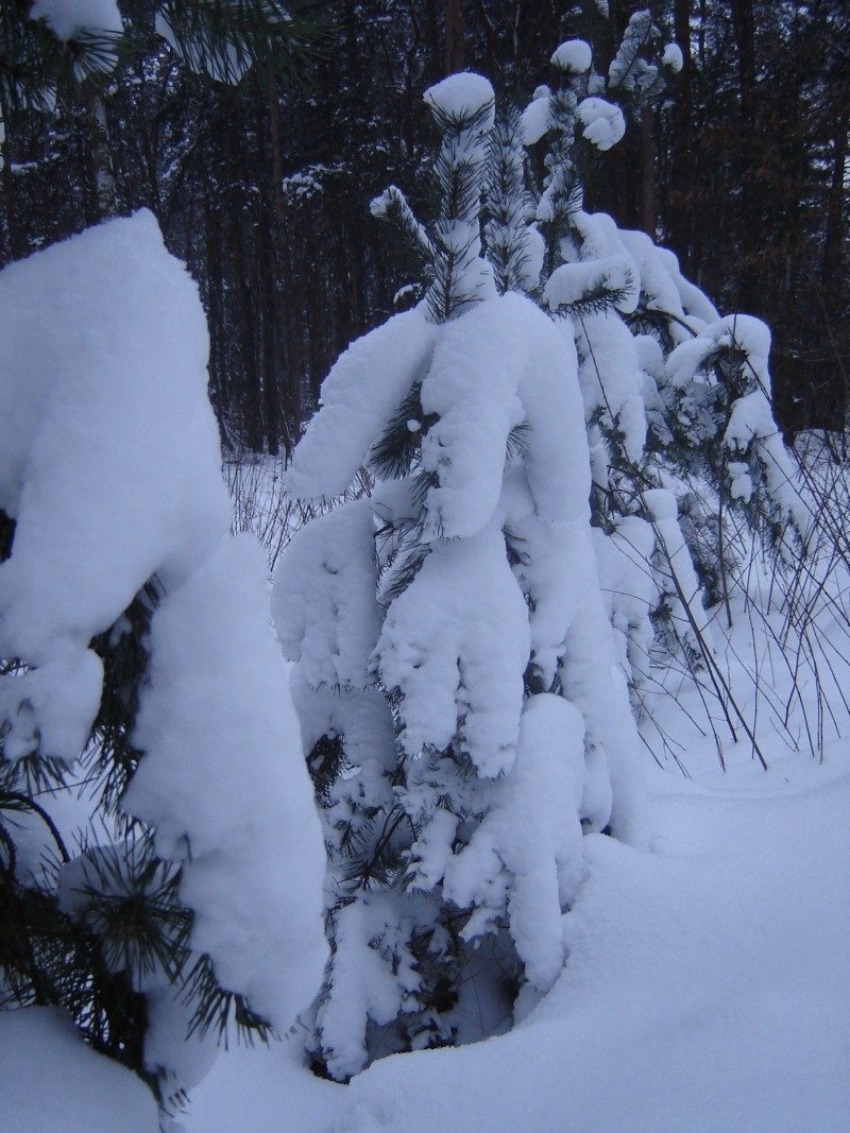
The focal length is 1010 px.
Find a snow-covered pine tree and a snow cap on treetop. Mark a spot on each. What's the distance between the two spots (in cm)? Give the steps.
Snow-covered pine tree: pixel (452, 645), depth ≈ 166.3 cm
Snow cap on treetop: pixel (462, 98), depth ≈ 170.3 cm
Gap across the image ≈ 92.3 cm
Depth gap = 170.3 − 166.3 = 4.0 cm
Total distance = √(gap across the image² + depth gap²) = √(92.3² + 4.0²) = 92.4 cm
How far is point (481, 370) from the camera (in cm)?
162.5
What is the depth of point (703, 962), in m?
1.491
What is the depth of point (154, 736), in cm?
98.9
